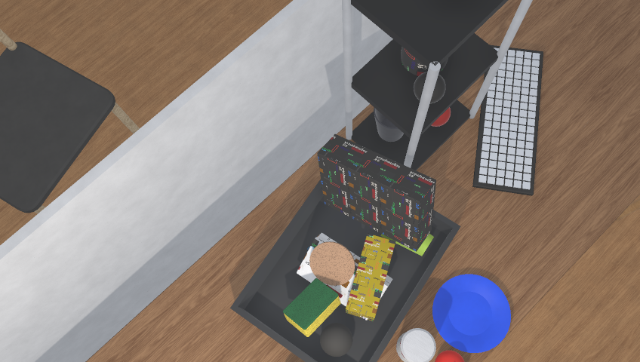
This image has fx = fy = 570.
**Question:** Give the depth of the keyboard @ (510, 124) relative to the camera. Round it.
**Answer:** 131cm.

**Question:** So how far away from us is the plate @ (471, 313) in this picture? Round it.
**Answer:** 120cm.

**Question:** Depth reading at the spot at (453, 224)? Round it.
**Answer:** 119cm.

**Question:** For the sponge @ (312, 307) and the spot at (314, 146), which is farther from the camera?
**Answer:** The spot at (314, 146).

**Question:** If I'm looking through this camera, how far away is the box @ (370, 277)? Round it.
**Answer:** 114cm.

